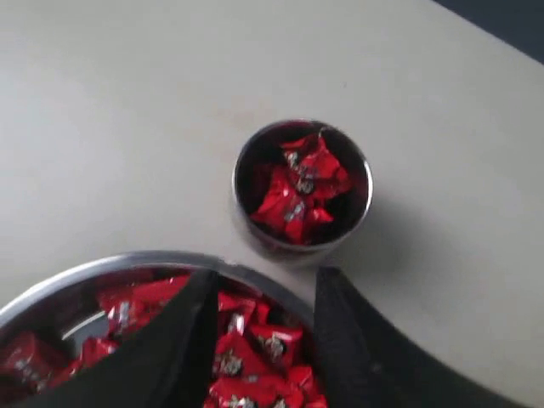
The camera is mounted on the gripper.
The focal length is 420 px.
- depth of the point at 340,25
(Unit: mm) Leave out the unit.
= 307
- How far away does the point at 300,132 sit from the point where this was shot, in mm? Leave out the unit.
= 204
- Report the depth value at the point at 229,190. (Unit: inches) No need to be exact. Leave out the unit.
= 11
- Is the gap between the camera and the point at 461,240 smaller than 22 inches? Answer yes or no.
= Yes.
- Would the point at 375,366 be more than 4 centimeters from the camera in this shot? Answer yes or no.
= Yes.
